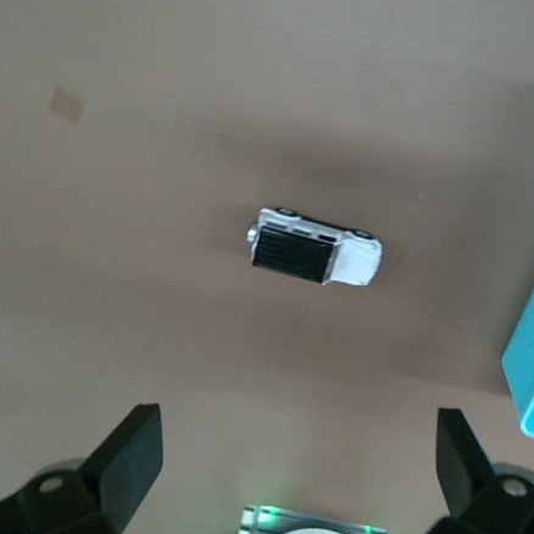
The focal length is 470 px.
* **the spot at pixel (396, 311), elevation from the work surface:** 0.0 centimeters
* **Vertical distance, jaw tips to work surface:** 32.5 centimeters
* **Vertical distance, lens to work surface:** 45.6 centimeters
